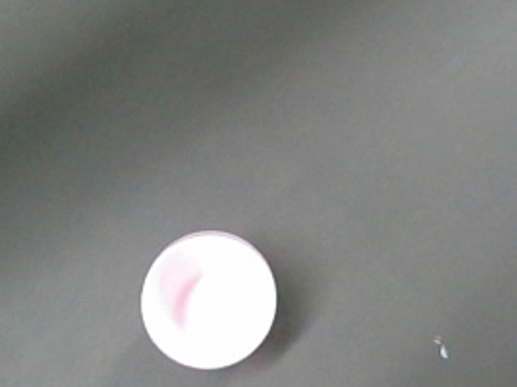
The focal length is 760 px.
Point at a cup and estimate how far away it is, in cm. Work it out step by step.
Location: (208, 301)
Endpoints: (209, 231), (209, 370)
Span in pixels = 370 − 231 = 139 px
Physical span ≈ 8.1 cm
Depth = focal length × physical span ÷ span in pixels = 760 × 8.1 ÷ 139 = 44.3 cm
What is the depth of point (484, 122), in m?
0.566
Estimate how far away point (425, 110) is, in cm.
55.9
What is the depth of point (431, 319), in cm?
53.9
